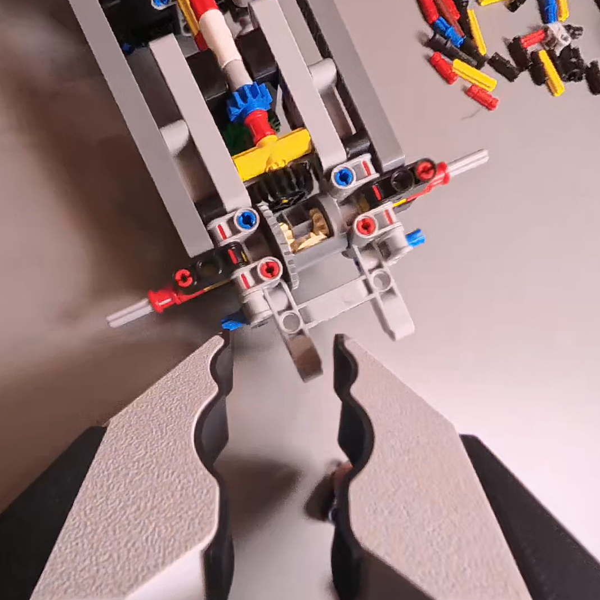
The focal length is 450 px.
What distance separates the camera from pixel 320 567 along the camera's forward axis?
0.149 m

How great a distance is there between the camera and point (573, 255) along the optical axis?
226mm

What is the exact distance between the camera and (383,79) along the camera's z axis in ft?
0.752

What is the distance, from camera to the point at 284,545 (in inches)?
5.84

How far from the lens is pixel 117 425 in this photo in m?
0.090

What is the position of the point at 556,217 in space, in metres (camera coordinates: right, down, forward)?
(0.122, -0.035, 0.230)

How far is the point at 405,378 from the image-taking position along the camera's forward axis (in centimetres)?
18.3

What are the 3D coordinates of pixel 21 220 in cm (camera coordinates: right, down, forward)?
(-9.8, -2.6, 16.5)

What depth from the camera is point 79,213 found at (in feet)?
0.562

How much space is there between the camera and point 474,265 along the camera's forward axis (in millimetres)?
209

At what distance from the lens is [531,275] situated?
21.5cm

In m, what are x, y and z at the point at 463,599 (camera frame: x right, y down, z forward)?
(0.023, 0.042, 0.057)
